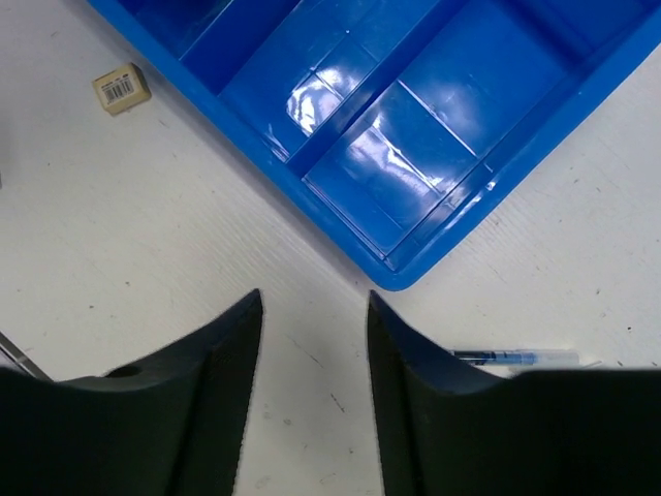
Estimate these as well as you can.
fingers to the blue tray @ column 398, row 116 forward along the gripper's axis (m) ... 0.160
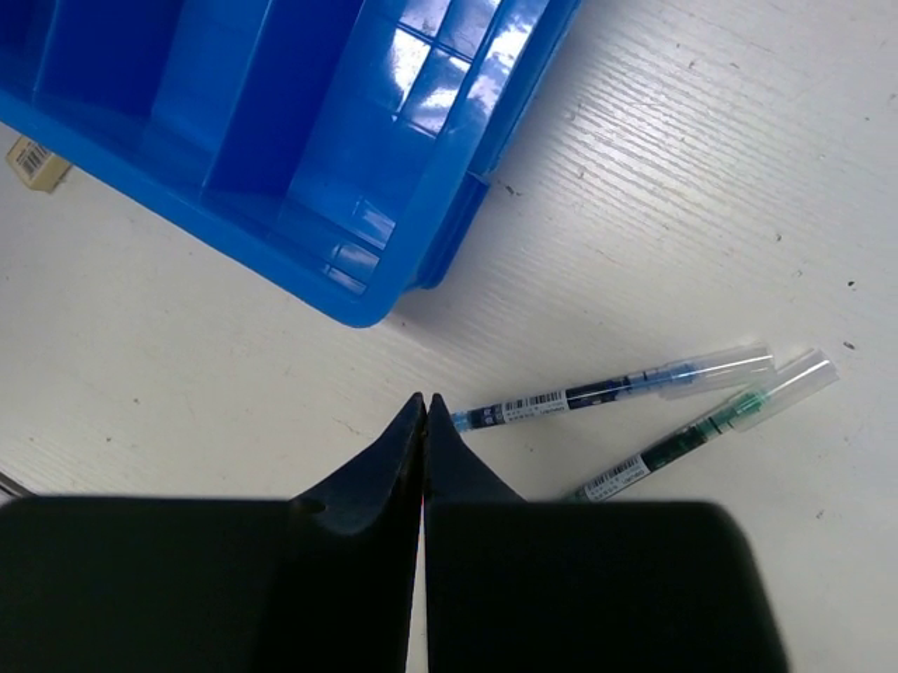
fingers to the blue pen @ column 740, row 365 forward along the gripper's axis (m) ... 0.057
